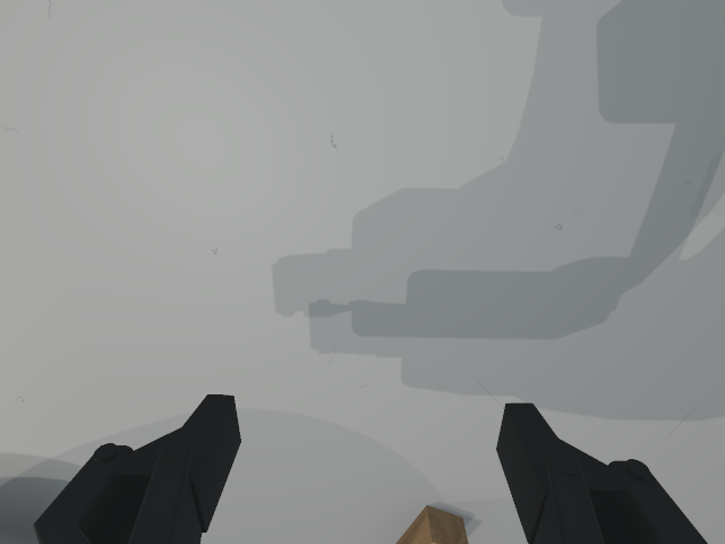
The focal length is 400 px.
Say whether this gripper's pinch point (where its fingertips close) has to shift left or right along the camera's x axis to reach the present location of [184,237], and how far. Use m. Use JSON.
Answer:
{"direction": "left", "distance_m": 0.070}

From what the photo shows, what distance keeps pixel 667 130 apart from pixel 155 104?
0.172 meters

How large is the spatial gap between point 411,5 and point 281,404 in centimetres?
16.4

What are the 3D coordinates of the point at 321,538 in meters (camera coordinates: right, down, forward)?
(-0.023, 0.150, 0.222)

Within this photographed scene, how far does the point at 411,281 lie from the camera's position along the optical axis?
0.515ft

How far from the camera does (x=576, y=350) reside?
0.169 m

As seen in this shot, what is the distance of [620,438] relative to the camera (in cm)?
18.8

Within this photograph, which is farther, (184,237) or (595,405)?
(595,405)

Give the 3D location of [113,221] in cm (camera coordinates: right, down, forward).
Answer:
(-9.4, -1.9, 14.9)

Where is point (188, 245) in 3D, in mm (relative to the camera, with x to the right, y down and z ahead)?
(-67, -10, 152)

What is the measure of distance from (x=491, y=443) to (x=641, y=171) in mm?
134

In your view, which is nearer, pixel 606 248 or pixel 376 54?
pixel 376 54

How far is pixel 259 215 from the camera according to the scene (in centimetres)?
14.7

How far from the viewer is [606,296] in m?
0.158

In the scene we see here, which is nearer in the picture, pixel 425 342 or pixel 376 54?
pixel 376 54

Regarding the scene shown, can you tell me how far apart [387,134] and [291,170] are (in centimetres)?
3.6

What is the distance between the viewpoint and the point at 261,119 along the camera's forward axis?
134mm

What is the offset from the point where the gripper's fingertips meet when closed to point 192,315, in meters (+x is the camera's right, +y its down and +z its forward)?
(-0.073, -0.025, 0.052)

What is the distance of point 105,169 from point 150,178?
0.016m

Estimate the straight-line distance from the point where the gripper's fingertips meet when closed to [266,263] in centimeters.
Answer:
7.4

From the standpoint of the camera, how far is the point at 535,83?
0.419 feet

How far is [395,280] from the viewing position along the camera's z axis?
15.7 cm

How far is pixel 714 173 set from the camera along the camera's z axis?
5.44 inches

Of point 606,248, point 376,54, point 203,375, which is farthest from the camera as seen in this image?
point 203,375

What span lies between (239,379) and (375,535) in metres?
0.124

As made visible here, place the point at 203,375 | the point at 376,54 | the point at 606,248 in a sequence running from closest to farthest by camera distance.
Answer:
the point at 376,54 < the point at 606,248 < the point at 203,375
